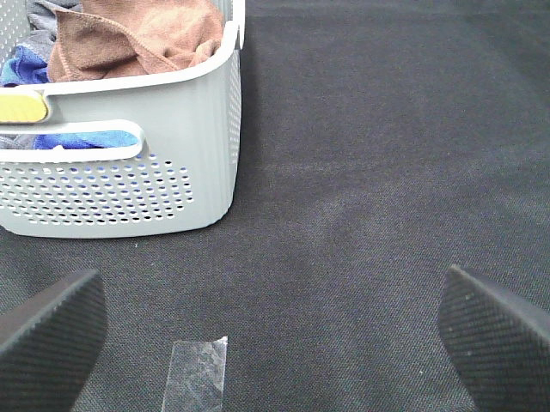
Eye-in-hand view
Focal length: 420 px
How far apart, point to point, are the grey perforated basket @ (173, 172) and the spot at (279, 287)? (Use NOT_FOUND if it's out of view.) roughly 5.6 in
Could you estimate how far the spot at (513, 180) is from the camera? roughly 18.6 in
